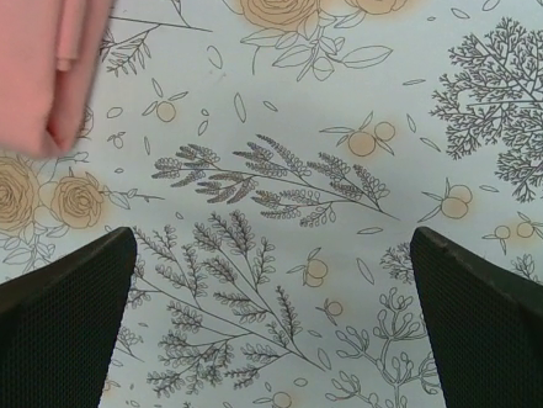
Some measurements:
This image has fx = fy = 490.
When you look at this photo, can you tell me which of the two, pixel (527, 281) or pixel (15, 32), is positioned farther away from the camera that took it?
pixel (15, 32)
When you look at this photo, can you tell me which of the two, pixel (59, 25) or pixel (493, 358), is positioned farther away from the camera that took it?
pixel (59, 25)
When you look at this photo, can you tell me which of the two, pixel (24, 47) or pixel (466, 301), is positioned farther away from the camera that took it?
pixel (24, 47)
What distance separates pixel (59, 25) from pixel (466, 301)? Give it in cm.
18.4
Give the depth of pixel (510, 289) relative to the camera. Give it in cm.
9.5
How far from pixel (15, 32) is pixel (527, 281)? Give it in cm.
20.5
